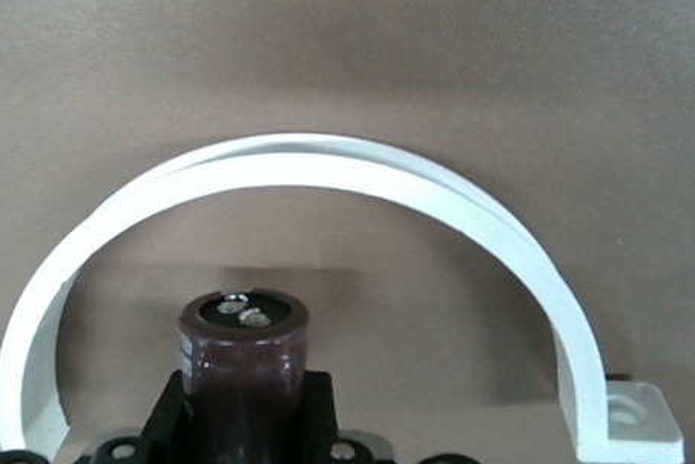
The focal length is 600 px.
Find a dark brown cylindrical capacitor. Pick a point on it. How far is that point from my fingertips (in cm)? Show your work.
Where the fingertips would meet: at (248, 426), depth ≈ 16.4 cm
Dark brown cylindrical capacitor: at (244, 348), depth ≈ 12.9 cm
Ahead = object depth − fingertip depth = 12.9 − 16.4 = -3.5 cm
Right of the fingertips ≈ 0.1 cm
Down from the fingertips ≈ -3.1 cm
Total distance = √(ahead² + right² + down²) = √((-3.5)² + 0.1² + (-3.1)²) = 4.7 cm
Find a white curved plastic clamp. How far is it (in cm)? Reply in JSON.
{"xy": [620, 421], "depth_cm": 15.3}
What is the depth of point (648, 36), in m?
0.139
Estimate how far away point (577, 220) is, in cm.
15.5
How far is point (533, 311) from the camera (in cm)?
16.4
